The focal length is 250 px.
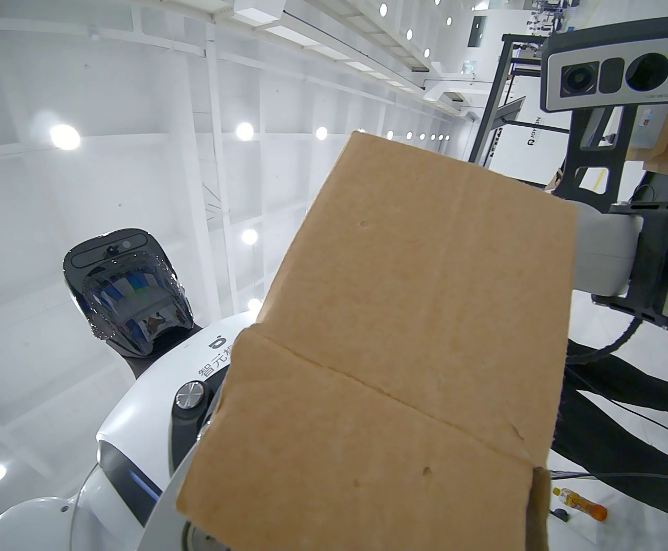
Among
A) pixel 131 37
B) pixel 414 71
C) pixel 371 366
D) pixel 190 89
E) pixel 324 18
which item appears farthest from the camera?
pixel 414 71

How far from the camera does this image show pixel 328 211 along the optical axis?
0.070 metres

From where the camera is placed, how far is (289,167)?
3387mm

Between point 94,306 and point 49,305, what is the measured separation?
2533 millimetres

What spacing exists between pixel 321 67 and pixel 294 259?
13.779ft

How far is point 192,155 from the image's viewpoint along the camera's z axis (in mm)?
2333

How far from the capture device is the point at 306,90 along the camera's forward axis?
322.0cm

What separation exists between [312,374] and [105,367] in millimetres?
3442

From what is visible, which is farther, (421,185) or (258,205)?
(258,205)

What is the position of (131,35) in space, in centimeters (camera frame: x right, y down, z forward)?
(-143.9, -177.4, 181.7)

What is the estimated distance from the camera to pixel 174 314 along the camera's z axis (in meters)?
0.401

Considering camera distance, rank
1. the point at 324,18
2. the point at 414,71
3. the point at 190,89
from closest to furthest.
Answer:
the point at 190,89
the point at 324,18
the point at 414,71

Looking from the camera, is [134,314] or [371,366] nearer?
[371,366]

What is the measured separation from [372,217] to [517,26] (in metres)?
5.648

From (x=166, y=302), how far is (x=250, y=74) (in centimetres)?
308.8

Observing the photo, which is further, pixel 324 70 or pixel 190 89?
pixel 324 70

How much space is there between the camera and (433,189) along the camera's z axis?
67 millimetres

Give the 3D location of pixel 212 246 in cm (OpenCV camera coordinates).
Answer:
(-118.6, -20.0, 282.4)

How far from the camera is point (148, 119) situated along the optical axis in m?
2.101

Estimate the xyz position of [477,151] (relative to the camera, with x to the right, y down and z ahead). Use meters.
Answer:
(0.718, -0.509, 1.095)

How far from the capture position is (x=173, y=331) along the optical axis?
40.1 centimetres

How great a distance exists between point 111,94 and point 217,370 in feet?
8.582

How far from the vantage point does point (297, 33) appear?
8.121 feet
